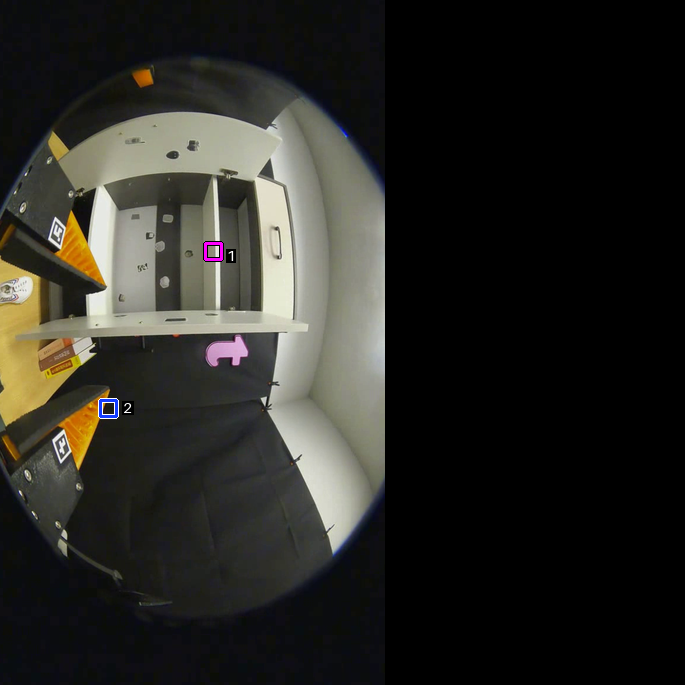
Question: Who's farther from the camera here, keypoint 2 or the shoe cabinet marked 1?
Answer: keypoint 2

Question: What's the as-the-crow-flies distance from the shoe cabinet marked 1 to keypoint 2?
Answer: about 110.7 cm

